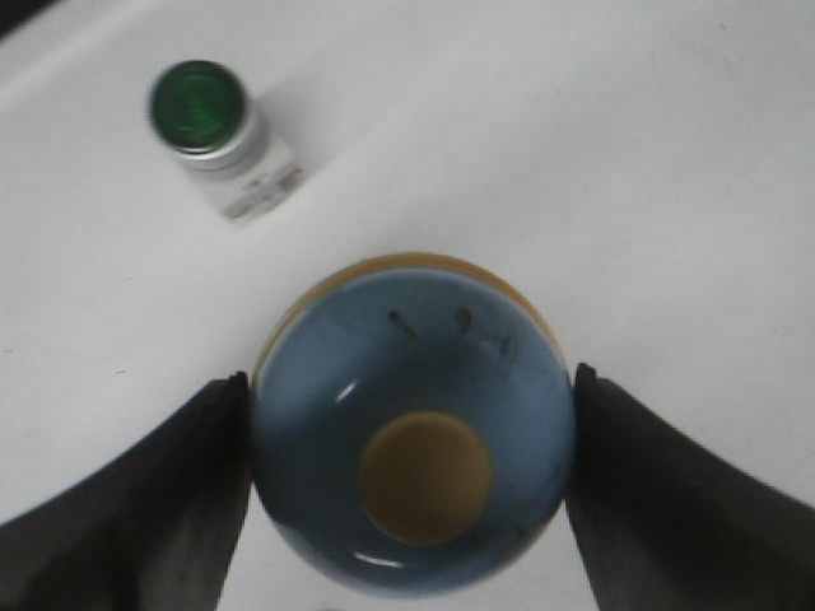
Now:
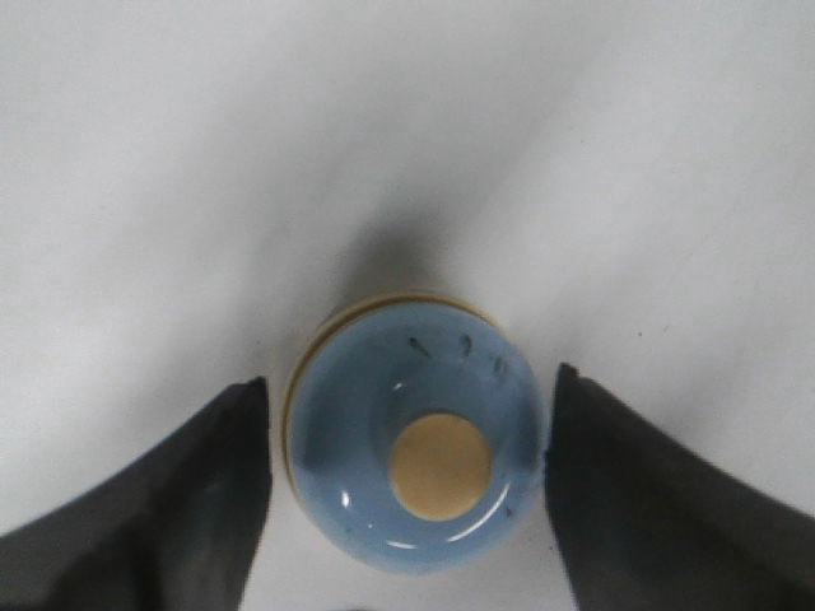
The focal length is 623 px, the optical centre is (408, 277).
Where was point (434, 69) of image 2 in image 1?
[688, 159]
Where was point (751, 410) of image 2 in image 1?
out of view
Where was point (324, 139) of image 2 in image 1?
[618, 189]
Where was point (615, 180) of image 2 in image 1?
[789, 242]
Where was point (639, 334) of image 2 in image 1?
[794, 340]
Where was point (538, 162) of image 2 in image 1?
[743, 224]
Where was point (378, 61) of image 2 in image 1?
[656, 150]
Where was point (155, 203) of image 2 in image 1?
[519, 211]
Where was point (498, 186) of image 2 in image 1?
[717, 234]
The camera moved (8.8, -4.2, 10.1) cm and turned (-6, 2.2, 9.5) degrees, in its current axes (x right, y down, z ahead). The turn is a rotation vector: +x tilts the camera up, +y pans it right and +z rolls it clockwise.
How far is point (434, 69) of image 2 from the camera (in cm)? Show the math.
Match in image 1: (688, 159)
Lens distortion: small
Without the rotation = (688, 159) rotated by (6, -2.2, -9.5) degrees = (639, 49)
Disparity in x = 639 − 434 = 205 px
Pixels from centre = 639 − 408 = 231 px
Depth = (focal length × move right − pixels from centre × move ahead) / disparity = (623 × 8.8 − 231 × 10.1) / 205 = (5482.4 − 2333.1) / 205 = 3149.3 / 205 = 15.4 cm
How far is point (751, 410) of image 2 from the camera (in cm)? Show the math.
Match in image 1: out of view, so can't triangulate
Estimated depth ≈ 16.7 cm
